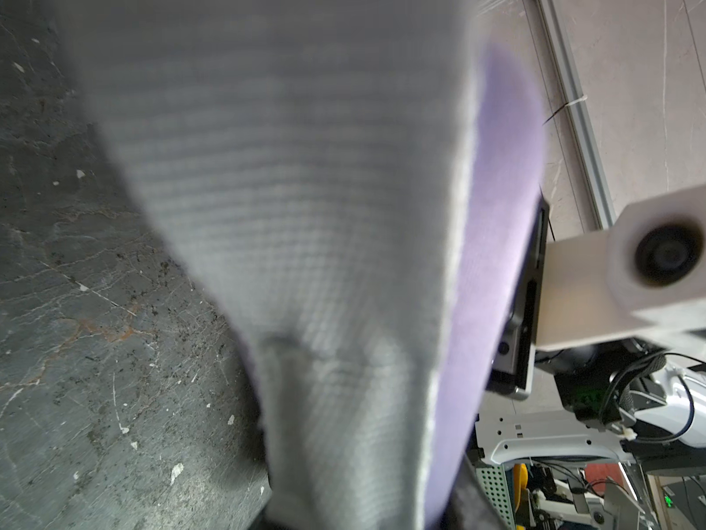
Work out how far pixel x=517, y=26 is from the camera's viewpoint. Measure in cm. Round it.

62

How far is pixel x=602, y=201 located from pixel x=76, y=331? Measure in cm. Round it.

83

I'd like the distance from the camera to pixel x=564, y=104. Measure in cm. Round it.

60

